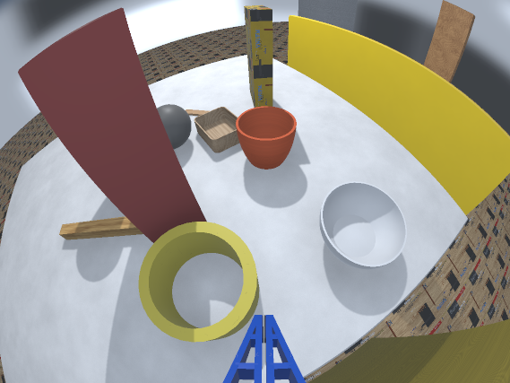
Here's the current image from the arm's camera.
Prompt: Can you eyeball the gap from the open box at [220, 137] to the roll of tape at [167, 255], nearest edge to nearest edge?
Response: 5.2in

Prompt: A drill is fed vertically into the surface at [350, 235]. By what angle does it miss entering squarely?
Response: 0°

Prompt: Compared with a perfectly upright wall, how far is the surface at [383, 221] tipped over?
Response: 41°

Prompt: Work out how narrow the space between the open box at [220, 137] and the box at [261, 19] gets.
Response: 1.8in

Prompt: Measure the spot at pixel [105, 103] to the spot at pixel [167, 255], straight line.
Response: 5.2in

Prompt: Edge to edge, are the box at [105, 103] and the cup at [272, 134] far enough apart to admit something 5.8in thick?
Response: No

